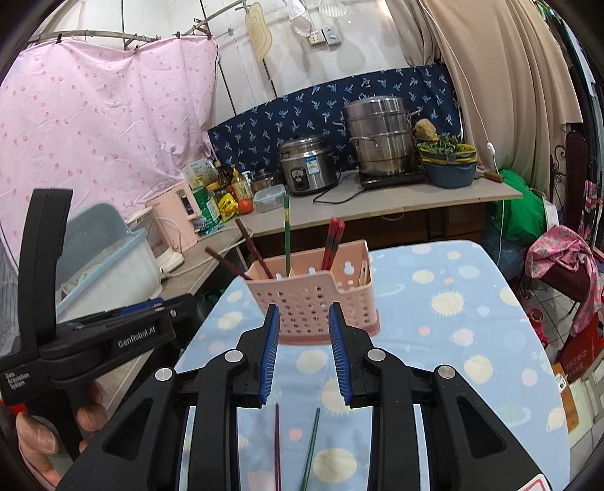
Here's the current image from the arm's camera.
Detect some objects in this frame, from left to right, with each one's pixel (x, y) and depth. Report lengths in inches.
red tomato: [245, 206]; 42.2 in
clear plastic container: [272, 198]; 38.8 in
pink utensil holder: [303, 299]; 13.2 in
silver rice cooker: [307, 163]; 38.3 in
stainless steel steamer pot: [379, 128]; 30.2 in
blue plastic basin: [447, 176]; 27.5 in

